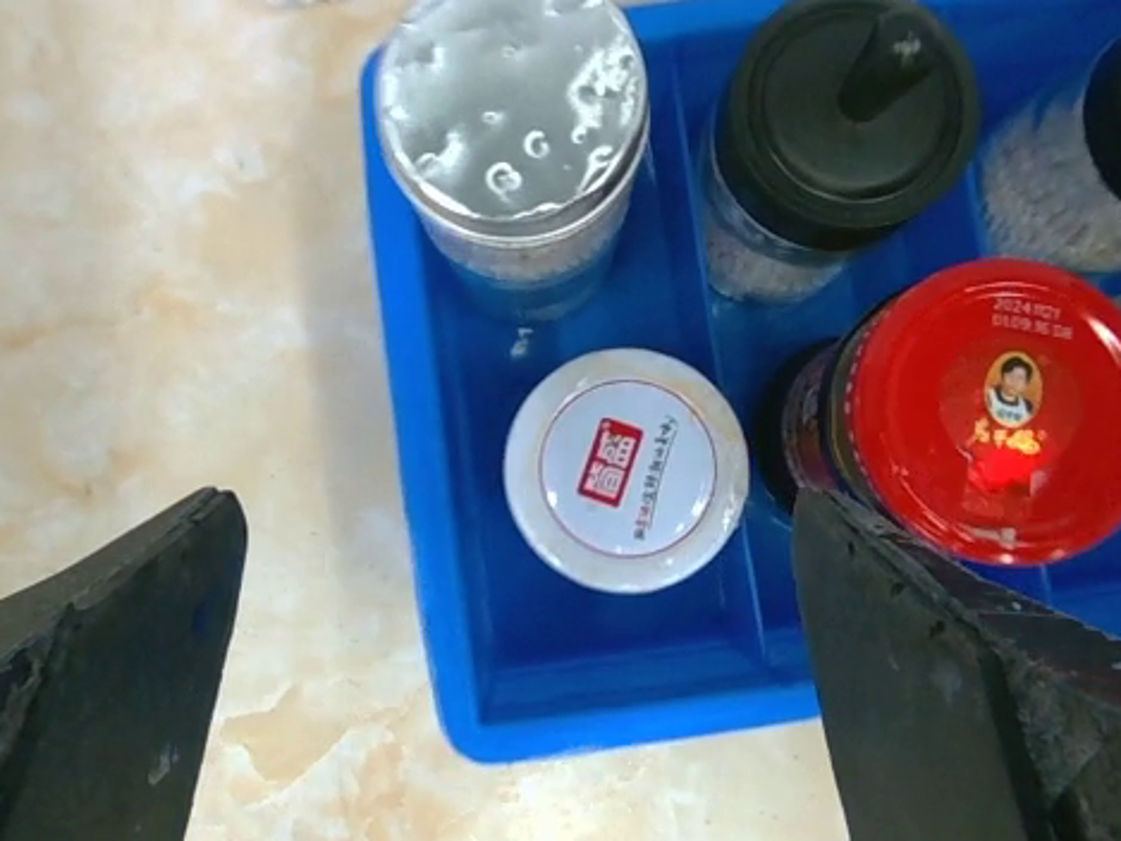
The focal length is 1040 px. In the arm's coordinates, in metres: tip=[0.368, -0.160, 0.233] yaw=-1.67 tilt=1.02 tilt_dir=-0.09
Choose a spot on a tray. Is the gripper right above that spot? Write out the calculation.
Tray: pixel (613, 682)
Going straight down, the gripper lands at: (519, 525)
Offset right in the image ≈ 0.027 m
Offset up in the image ≈ -0.045 m
Image right, in the arm's axes = (cos(yaw), sin(yaw)) = (cos(-1.67), sin(-1.67)) = (-0.099, -0.995)
Image up, in the arm's axes = (-sin(yaw), cos(yaw)) = (0.995, -0.099)
Move = offset right · image right + offset up · image up = 0.027 · (-0.099, -0.995) + (-0.045) · (0.995, -0.099) = (-0.047, -0.022) m
New position = tip + move = (0.368, -0.160) + (-0.047, -0.022) = (0.321, -0.182) m
Distance to move = √((-0.047)² + (-0.022)²) = 0.052 m
Lined up (within 0.02 m)? 0.052 ≥ 0.02, so no
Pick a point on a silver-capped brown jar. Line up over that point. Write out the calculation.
Silver-capped brown jar: pixel (515, 96)
Going straight down, the gripper lands at: (519, 525)
Offset right in the image ≈ -0.001 m
Offset up in the image ≈ 0.086 m
Image right, in the arm's axes = (cos(yaw), sin(yaw)) = (cos(-1.67), sin(-1.67)) = (-0.099, -0.995)
Image up, in the arm's axes = (-sin(yaw), cos(yaw)) = (0.995, -0.099)
Move = offset right · image right + offset up · image up = -0.001 · (-0.099, -0.995) + 0.086 · (0.995, -0.099) = (0.086, -0.008) m
New position = tip + move = (0.368, -0.160) + (0.086, -0.008) = (0.454, -0.168) m
Distance to move = √(0.086² + (-0.008)²) = 0.086 m
Lined up before moving (within 0.02 m)? 0.086 ≥ 0.02, so no
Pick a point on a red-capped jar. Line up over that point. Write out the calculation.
Red-capped jar: pixel (971, 412)
Going straight down, the gripper lands at: (519, 525)
Offset right in the image ≈ 0.095 m
Offset up in the image ≈ 0.024 m
Image right, in the arm's axes = (cos(yaw), sin(yaw)) = (cos(-1.67), sin(-1.67)) = (-0.099, -0.995)
Image up, in the arm's axes = (-sin(yaw), cos(yaw)) = (0.995, -0.099)
Move = offset right · image right + offset up · image up = 0.095 · (-0.099, -0.995) + 0.024 · (0.995, -0.099) = (0.014, -0.097) m
New position = tip + move = (0.368, -0.160) + (0.014, -0.097) = (0.382, -0.257) m
Distance to move = √(0.014² + (-0.097)²) = 0.098 m
Lined up before moving (within 0.02 m)? 0.098 ≥ 0.02, so no
